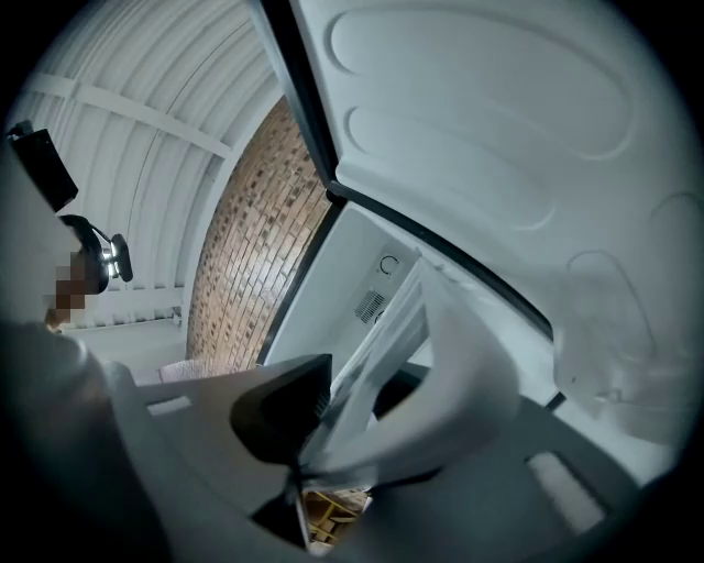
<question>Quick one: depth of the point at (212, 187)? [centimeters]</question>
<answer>Roughly 102.3 cm.</answer>
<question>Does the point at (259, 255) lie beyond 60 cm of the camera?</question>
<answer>Yes.</answer>
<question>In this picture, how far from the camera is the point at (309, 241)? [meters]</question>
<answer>Its depth is about 0.672 m.</answer>
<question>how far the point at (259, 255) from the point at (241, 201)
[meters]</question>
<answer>0.409 m</answer>
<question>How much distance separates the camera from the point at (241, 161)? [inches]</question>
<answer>34.7 in, roughly.</answer>
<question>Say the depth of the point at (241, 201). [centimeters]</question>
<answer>85.2 cm or so.</answer>
